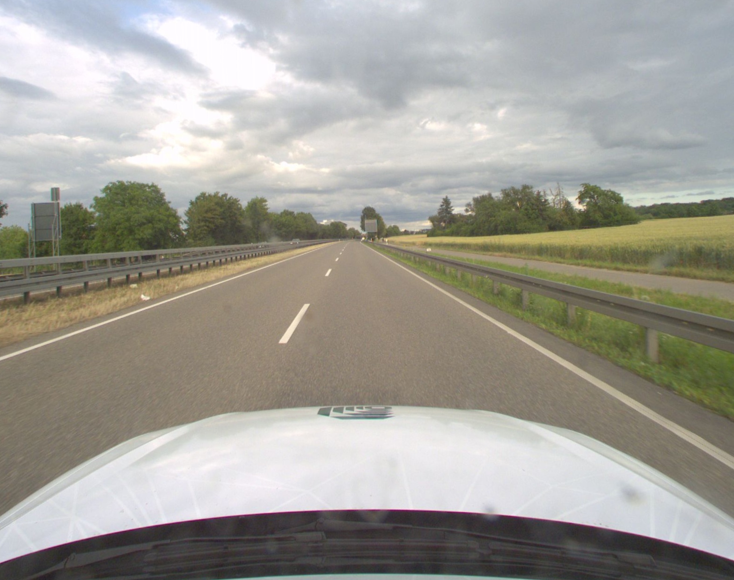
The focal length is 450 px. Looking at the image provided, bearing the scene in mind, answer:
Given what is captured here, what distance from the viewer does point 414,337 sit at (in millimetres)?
7023

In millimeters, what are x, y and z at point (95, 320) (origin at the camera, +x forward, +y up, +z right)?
(8776, -569, -5310)

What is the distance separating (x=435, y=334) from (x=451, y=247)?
162 ft

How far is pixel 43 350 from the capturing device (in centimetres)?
629

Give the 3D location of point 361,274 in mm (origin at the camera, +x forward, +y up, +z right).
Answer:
(18741, 674, -263)

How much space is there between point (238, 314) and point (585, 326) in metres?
6.40

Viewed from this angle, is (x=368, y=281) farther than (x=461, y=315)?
Yes

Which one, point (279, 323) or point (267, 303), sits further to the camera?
point (267, 303)

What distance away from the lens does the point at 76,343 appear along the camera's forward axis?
6757mm

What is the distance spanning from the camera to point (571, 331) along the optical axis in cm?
713

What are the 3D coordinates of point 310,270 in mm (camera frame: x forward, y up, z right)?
(21873, 986, -2779)

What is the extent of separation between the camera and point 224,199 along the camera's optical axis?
69355 mm

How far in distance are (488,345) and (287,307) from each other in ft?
16.3

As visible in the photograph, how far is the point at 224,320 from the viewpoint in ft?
27.8

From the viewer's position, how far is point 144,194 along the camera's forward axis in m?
57.4

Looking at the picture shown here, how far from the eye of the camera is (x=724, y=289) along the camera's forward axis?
40.3ft

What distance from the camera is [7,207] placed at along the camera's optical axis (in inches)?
986

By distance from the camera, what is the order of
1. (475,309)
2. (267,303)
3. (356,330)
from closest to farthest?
1. (356,330)
2. (475,309)
3. (267,303)

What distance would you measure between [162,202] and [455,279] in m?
56.4

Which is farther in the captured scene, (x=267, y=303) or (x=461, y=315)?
(x=267, y=303)

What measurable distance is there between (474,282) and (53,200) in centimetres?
2932

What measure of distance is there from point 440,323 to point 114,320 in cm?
618

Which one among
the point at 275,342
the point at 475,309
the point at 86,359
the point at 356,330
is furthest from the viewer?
the point at 475,309
